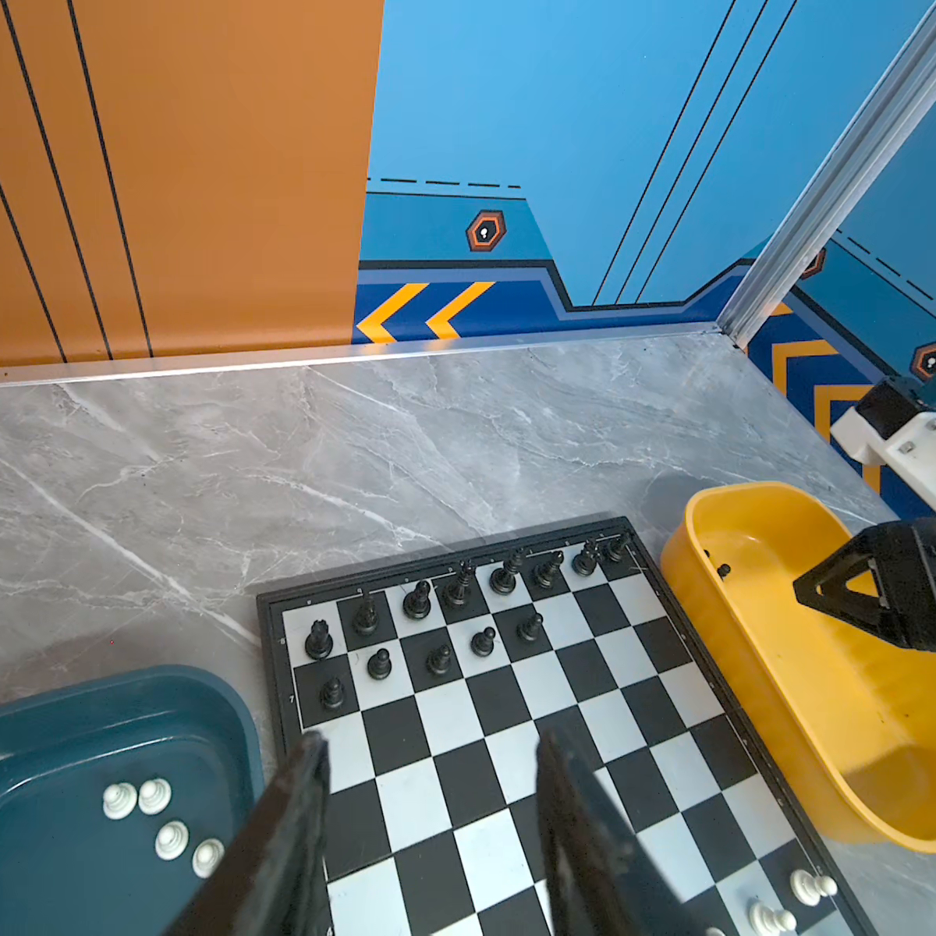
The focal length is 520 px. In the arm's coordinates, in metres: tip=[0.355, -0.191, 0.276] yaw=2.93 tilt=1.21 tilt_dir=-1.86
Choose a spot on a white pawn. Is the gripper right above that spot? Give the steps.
White pawn: pixel (813, 885)
Going straight down, the gripper lands at: (323, 902)
Error right in the picture ≈ 0.285 m
Error up in the picture ≈ 0.008 m
Picture right, in the arm's axes = (cos(yaw), sin(yaw)) = (cos(2.93), sin(2.93)) = (-0.978, 0.210)
Picture up, in the arm's axes = (-sin(yaw), cos(yaw)) = (-0.210, -0.978)
Move = error right × picture right + error up × picture up = 0.285 × (-0.978, 0.210) + 0.008 × (-0.210, -0.978) = (-0.280, 0.052) m
New position = tip + move = (0.355, -0.191) + (-0.280, 0.052) = (0.075, -0.139) m
Length of the move = √((-0.280)² + 0.052²) = 0.285 m
Lined up (within 0.02 m)? 0.285 ≥ 0.02, so no
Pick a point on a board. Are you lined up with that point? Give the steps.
Board: pixel (434, 840)
Going straight down, the gripper lands at: (323, 902)
Error right in the picture ≈ 0.056 m
Error up in the picture ≈ 0.024 m
Picture right, in the arm's axes = (cos(yaw), sin(yaw)) = (cos(2.93), sin(2.93)) = (-0.978, 0.210)
Picture up, in the arm's axes = (-sin(yaw), cos(yaw)) = (-0.210, -0.978)
Move = error right × picture right + error up × picture up = 0.056 × (-0.978, 0.210) + 0.024 × (-0.210, -0.978) = (-0.060, -0.012) m
New position = tip + move = (0.355, -0.191) + (-0.060, -0.012) = (0.295, -0.203) m
Length of the move = √((-0.060)² + (-0.012)²) = 0.061 m
Lined up (within 0.02 m)? 0.061 ≥ 0.02, so no
